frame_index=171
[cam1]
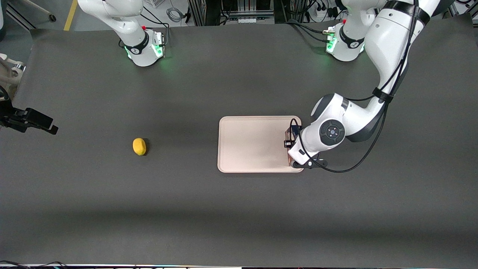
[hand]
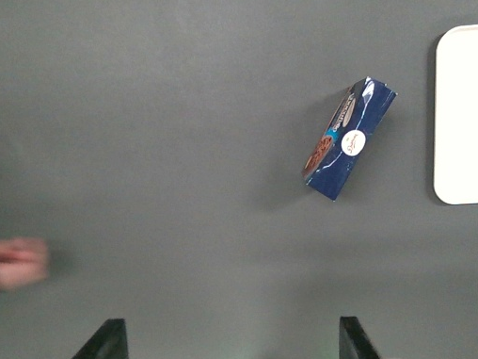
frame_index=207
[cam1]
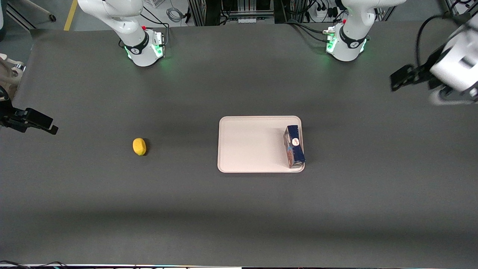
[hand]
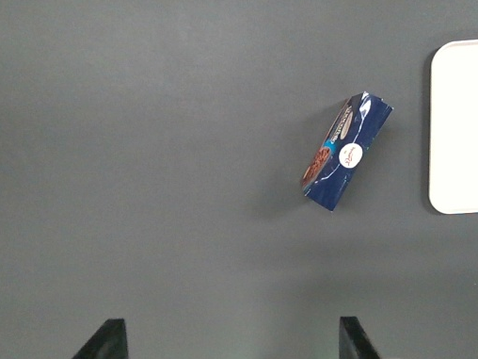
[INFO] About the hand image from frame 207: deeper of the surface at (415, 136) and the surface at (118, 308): The surface at (118, 308).
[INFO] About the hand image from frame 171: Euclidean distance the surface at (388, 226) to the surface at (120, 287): 0.449 m.
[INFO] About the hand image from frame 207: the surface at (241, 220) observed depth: 0.597 m.
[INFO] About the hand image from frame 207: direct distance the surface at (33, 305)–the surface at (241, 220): 0.406 m.
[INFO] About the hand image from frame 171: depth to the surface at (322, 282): 0.582 m.
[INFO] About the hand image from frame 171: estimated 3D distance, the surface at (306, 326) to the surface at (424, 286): 0.205 m.
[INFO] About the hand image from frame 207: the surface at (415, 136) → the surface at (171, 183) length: 0.380 m.
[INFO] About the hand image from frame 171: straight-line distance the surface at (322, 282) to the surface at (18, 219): 0.494 m.
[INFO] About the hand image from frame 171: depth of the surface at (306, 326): 0.610 m.
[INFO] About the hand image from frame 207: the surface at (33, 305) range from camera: 0.652 m.
